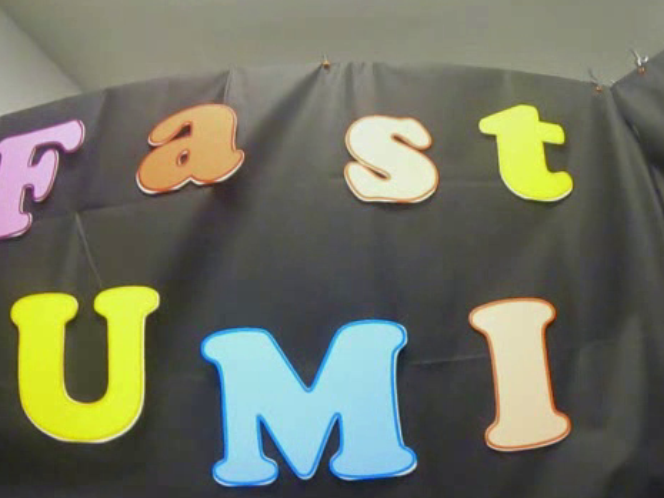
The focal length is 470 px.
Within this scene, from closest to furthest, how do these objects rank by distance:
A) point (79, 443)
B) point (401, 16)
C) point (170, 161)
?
1. point (79, 443)
2. point (170, 161)
3. point (401, 16)

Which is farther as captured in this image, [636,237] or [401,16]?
[401,16]

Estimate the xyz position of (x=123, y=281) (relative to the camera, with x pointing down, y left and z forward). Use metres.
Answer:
(0.049, 0.371, 0.753)

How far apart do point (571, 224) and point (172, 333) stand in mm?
794

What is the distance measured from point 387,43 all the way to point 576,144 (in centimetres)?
150.7

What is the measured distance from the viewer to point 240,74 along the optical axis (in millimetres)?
978

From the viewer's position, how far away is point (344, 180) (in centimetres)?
85.8

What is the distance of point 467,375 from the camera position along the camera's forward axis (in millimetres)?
711

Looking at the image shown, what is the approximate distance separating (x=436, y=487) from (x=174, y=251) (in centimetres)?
63.9

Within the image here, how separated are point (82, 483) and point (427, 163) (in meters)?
0.934

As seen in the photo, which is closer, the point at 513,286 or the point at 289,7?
the point at 513,286

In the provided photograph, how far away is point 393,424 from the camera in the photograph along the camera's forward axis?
671mm

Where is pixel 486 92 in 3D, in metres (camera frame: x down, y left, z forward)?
(-0.443, -0.347, 0.994)

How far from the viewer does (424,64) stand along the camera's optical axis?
103.4 cm

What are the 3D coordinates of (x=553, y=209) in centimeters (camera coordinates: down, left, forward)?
(-11.2, -44.5, 85.9)

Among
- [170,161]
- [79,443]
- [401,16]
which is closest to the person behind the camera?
[79,443]

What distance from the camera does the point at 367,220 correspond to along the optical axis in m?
0.824

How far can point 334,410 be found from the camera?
680 millimetres

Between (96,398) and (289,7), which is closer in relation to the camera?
(96,398)

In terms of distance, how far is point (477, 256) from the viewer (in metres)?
0.804

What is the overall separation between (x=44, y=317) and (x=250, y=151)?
20.69 inches

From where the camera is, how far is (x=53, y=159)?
86.5 cm

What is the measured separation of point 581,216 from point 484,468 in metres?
0.606
